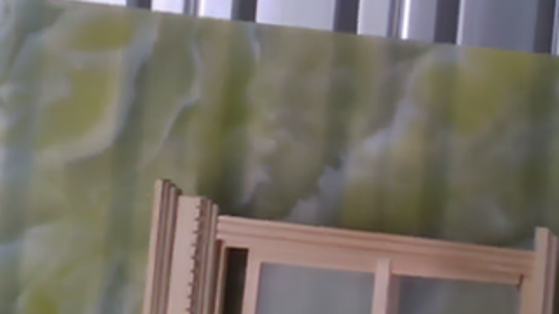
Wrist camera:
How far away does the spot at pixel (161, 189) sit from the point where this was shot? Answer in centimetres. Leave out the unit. 28.4
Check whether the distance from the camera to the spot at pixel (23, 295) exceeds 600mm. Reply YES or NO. NO.
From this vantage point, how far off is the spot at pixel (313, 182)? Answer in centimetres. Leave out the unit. 30.5
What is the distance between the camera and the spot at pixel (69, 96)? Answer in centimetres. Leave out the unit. 31.4
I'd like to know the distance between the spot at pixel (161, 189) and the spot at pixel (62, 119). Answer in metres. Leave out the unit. 0.056
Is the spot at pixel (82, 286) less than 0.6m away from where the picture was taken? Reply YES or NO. YES.
